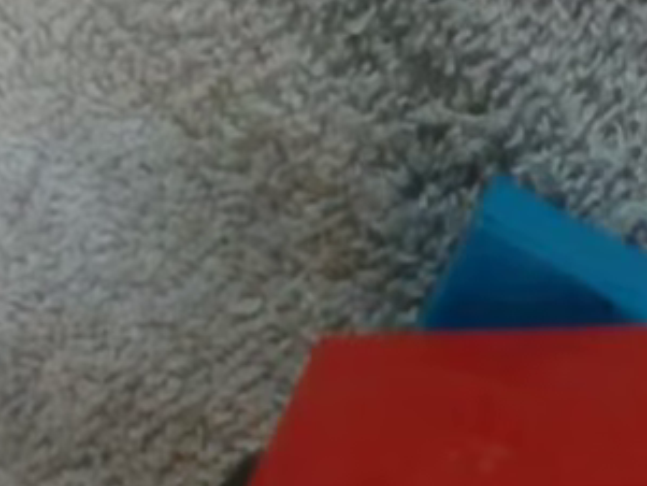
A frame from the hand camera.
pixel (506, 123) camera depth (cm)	16.3
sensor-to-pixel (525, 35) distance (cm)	15.9
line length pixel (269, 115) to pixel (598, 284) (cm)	5.3
